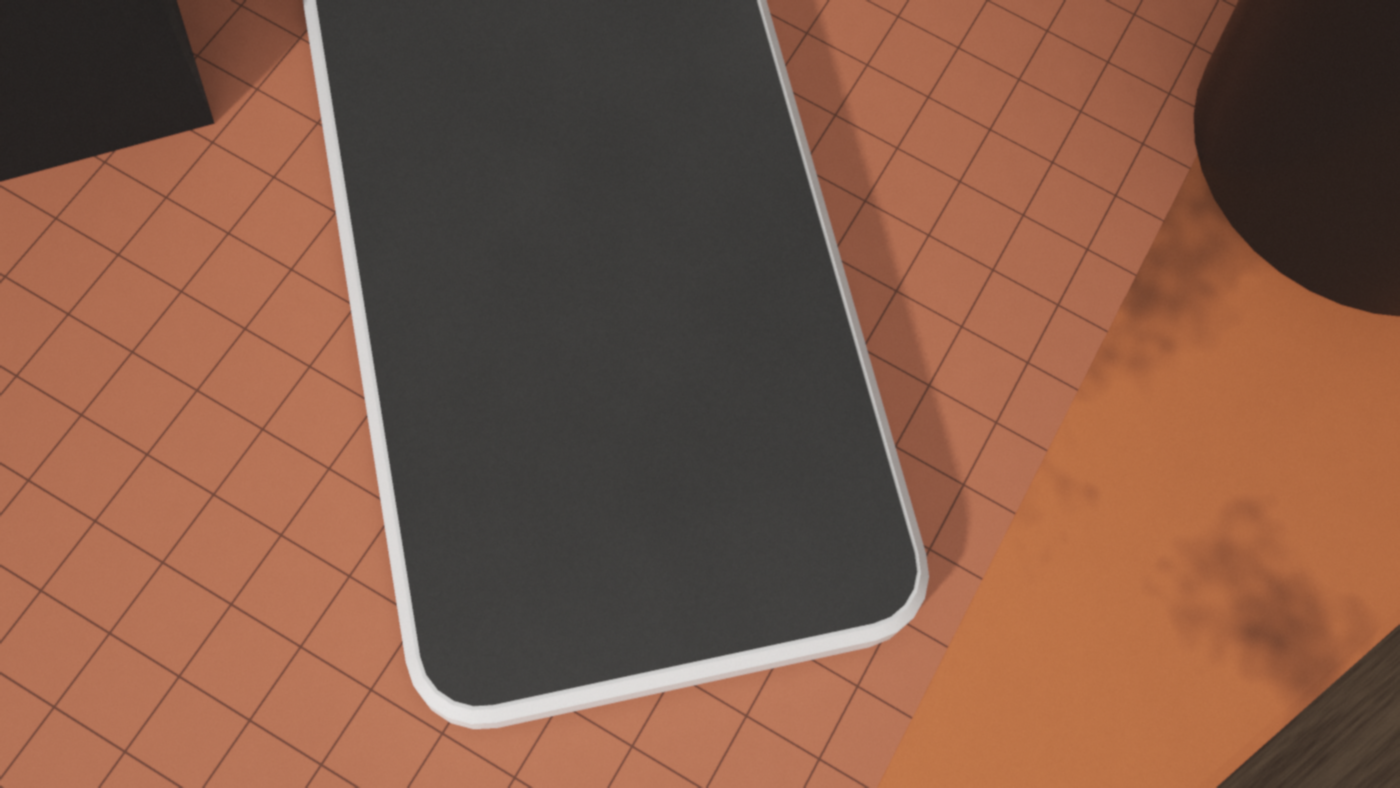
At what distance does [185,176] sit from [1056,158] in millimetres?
138

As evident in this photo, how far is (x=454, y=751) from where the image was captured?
7.44 inches

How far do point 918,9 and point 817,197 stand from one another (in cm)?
4.6

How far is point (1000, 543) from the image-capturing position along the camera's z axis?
206 millimetres

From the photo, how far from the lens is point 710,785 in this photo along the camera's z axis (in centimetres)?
19.0

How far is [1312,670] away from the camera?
20.3cm

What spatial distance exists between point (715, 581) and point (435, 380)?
0.048 meters

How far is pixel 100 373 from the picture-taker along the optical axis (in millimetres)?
204

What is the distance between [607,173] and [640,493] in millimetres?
51

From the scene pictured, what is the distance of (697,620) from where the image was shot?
19.0 cm

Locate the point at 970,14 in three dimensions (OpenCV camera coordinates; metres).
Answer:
(0.046, -0.064, 0.239)

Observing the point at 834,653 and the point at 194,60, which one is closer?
the point at 834,653

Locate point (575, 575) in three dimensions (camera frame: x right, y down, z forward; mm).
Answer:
(-17, 24, 191)

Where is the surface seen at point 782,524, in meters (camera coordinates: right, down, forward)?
(0.011, 0.018, 0.195)

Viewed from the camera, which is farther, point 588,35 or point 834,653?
point 588,35

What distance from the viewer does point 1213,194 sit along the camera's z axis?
0.229m

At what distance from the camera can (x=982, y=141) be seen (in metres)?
0.230

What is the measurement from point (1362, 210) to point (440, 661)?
0.467 ft

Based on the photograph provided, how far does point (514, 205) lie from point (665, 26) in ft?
0.130

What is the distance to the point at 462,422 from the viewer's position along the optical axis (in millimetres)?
197
